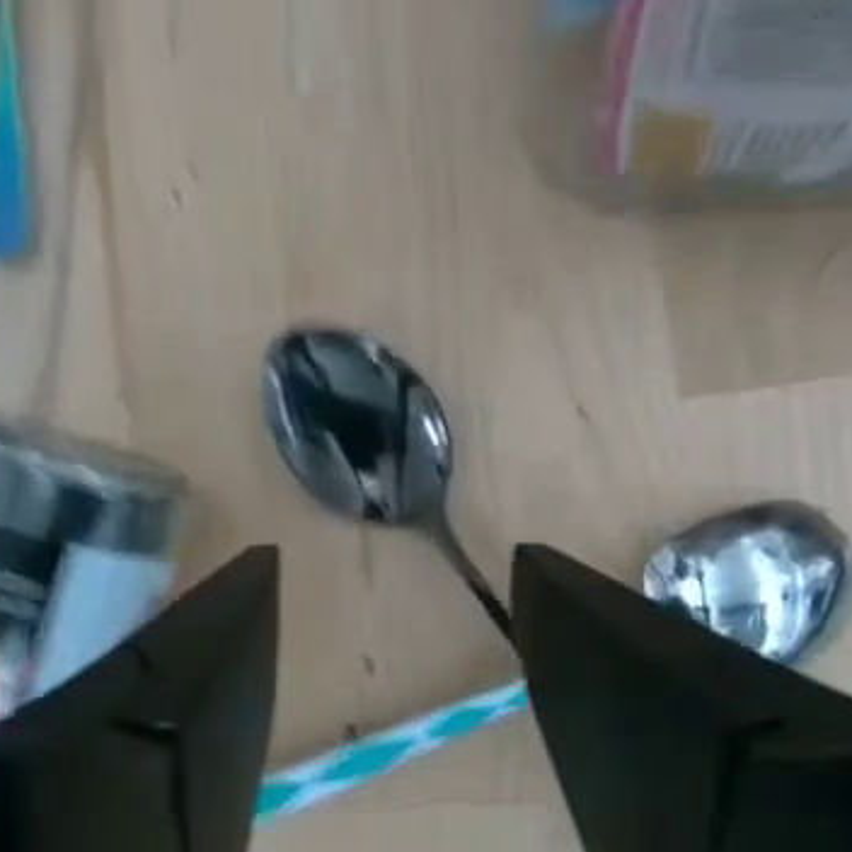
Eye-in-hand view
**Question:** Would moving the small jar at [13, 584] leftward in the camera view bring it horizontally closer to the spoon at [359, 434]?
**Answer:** no

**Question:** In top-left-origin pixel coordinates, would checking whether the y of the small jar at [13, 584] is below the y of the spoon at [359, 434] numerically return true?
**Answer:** no

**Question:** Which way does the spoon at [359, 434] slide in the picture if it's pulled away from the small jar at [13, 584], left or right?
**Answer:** right

